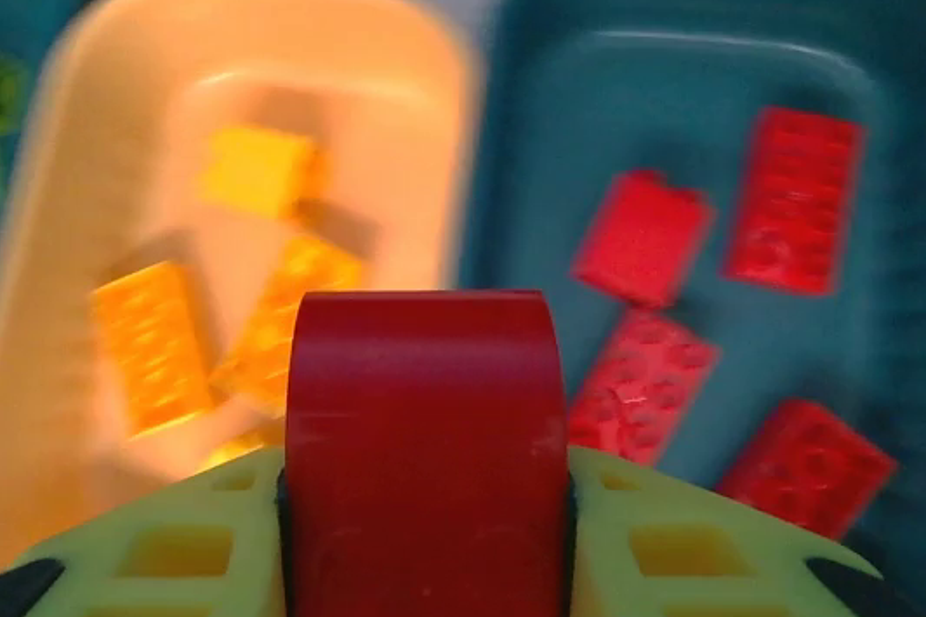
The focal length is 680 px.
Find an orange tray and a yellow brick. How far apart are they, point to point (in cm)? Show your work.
Orange tray: pixel (186, 53), depth: about 28.6 cm
Yellow brick: pixel (264, 169), depth: about 26.3 cm
Gap in the image plane: about 6.4 cm
Depth gap = 28.6 - 26.3 = 2.3 cm
Straight-line distance = sqrt(gap in the image plane^2 + depth gap^2) = sqrt(6.4^2 + 2.3^2) = 6.8 cm
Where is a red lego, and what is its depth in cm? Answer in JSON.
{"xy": [808, 470], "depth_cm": 22.4}
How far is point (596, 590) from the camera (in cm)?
5.7
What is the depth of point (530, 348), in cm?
7.6
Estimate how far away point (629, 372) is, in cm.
24.0
